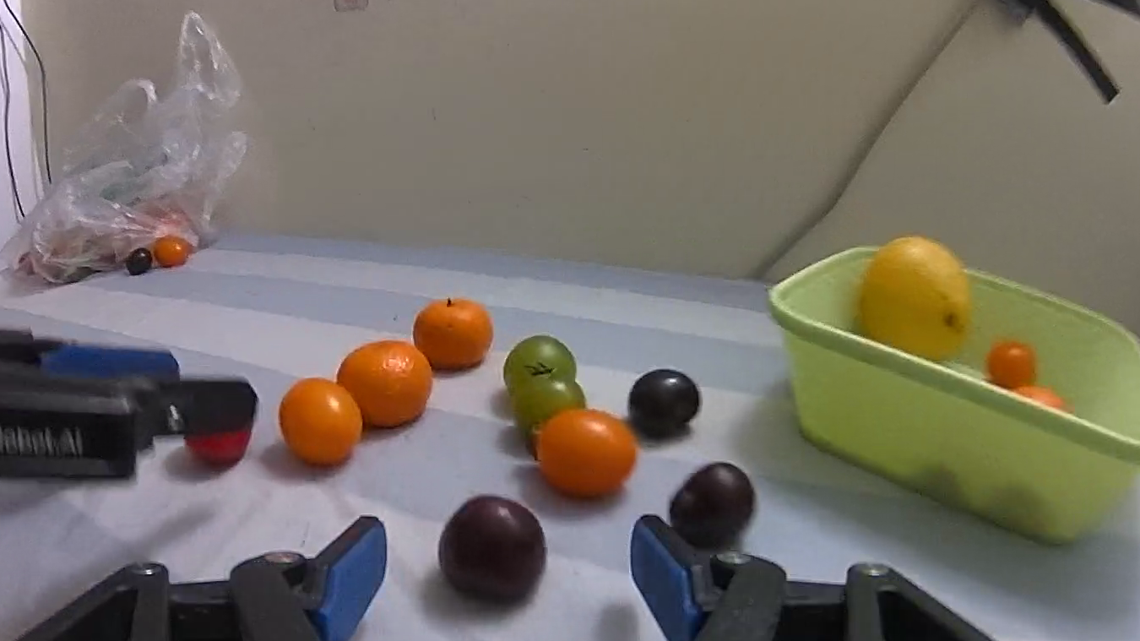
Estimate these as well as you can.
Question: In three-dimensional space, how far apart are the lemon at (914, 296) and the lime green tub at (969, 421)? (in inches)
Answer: 4in

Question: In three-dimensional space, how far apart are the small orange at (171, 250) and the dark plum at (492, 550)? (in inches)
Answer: 18in

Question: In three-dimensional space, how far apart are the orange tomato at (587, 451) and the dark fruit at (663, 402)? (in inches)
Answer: 2in

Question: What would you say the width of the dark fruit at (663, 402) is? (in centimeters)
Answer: 3cm

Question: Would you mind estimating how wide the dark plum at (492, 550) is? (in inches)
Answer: 1in

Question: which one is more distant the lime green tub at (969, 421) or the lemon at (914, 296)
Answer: the lemon

